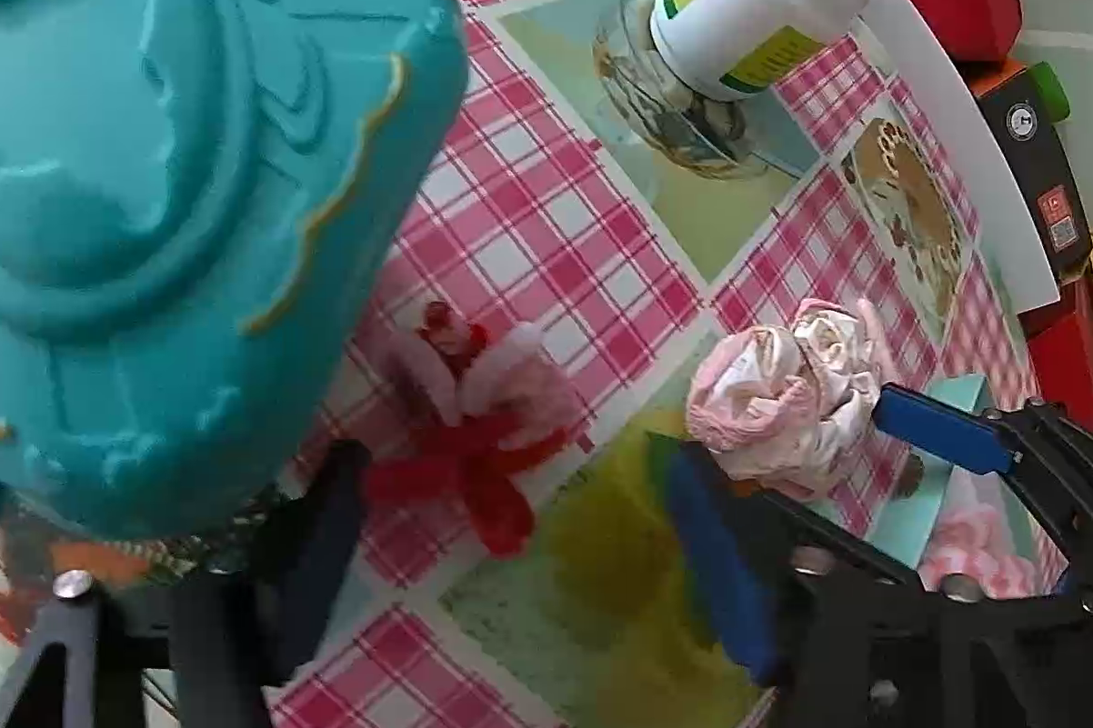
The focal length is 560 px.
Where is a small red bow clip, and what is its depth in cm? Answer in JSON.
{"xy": [496, 406], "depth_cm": 11.6}
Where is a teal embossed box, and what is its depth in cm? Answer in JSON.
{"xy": [106, 184], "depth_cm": 3.7}
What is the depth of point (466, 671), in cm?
11.7
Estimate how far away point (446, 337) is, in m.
0.12
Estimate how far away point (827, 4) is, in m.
0.14
